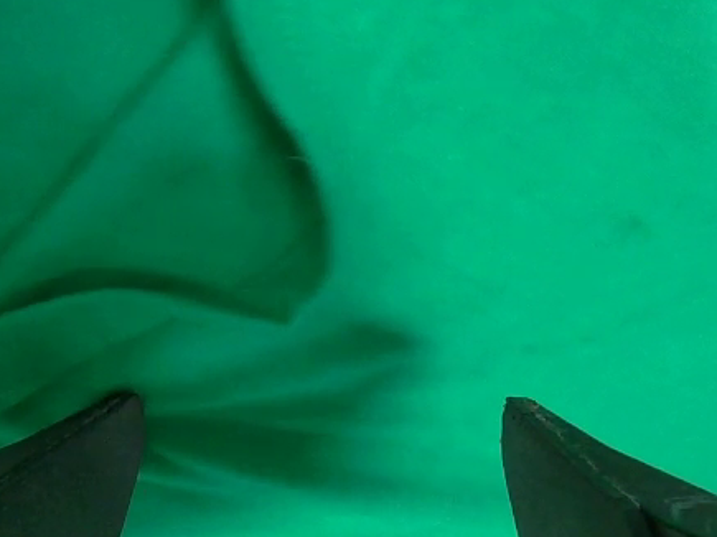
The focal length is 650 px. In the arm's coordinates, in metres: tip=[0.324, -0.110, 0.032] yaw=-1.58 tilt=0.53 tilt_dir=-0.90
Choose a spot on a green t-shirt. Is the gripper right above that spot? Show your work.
Green t-shirt: at (330, 195)
Spot straight below the gripper: (291, 369)
Error right in the picture ≈ 0.011 m
Error up in the picture ≈ 0.044 m
Picture right, in the arm's axes = (cos(yaw), sin(yaw)) = (cos(-1.58), sin(-1.58)) = (-0.009, -1.000)
Picture up, in the arm's axes = (-sin(yaw), cos(yaw)) = (1.000, -0.009)
Move = error right · picture right + error up · picture up = 0.011 · (-0.009, -1.000) + 0.044 · (1.000, -0.009) = (0.044, -0.011) m
New position = tip + move = (0.324, -0.110) + (0.044, -0.011) = (0.368, -0.121) m
Distance to move = √(0.044² + (-0.011)²) = 0.045 m
Lined up (within 0.02 m)? 0.045 ≥ 0.02, so no
